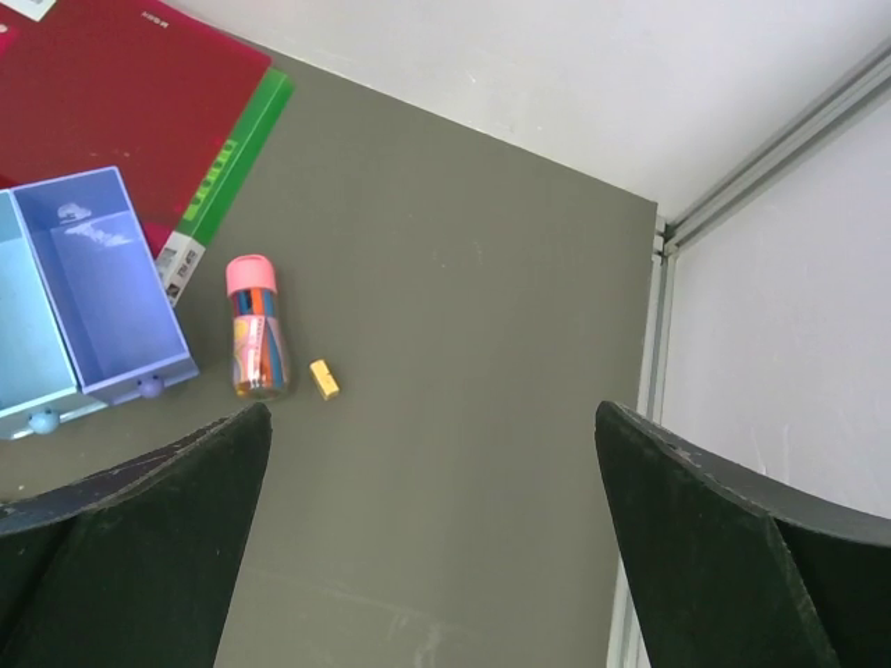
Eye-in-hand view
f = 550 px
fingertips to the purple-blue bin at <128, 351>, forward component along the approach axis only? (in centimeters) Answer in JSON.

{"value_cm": 20.6}

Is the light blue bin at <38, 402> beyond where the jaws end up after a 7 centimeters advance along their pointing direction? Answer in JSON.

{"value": true}

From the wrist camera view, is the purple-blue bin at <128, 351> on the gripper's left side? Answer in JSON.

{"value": true}

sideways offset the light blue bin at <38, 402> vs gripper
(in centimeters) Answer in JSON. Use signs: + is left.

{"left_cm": 27.6}

